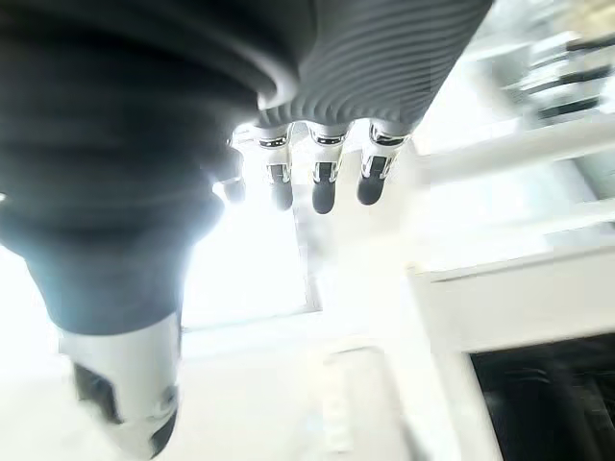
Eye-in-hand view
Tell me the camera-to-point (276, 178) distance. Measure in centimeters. 19.1 cm.
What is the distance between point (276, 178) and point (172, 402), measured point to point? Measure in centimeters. 13.5 cm.
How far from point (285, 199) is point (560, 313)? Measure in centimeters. 45.8 cm.
